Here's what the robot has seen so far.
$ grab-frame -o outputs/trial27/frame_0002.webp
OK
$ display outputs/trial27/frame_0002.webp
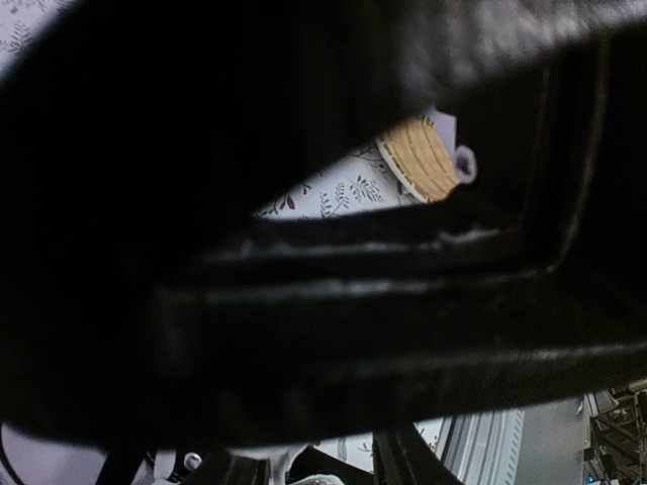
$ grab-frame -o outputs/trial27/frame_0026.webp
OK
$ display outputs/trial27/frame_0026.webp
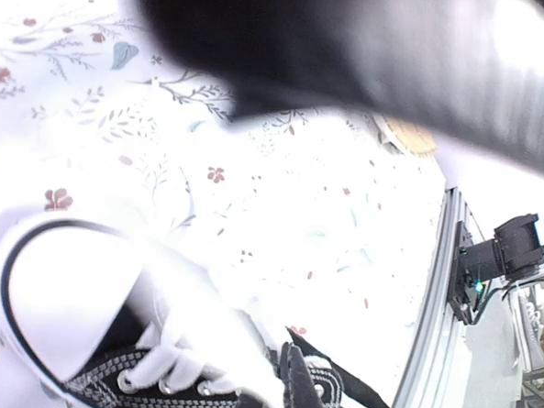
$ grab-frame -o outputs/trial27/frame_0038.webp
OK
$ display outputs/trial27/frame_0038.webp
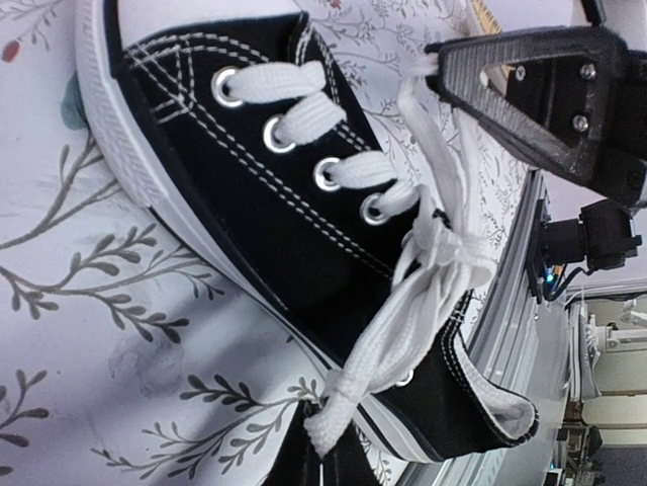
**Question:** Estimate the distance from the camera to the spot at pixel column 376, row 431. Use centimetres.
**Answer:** 13

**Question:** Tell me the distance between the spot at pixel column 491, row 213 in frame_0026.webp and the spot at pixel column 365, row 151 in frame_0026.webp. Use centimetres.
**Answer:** 45

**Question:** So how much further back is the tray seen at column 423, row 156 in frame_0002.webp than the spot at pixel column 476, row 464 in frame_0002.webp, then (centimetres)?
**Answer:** 18

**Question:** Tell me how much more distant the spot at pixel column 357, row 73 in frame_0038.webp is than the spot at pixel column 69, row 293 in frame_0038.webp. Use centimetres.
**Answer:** 10

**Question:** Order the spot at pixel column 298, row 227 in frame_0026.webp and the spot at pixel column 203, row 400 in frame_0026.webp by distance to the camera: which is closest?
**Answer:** spot at pixel column 203, row 400 in frame_0026.webp

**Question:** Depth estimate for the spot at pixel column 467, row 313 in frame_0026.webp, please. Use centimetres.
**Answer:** 37

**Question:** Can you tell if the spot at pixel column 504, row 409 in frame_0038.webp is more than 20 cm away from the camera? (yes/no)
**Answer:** No.

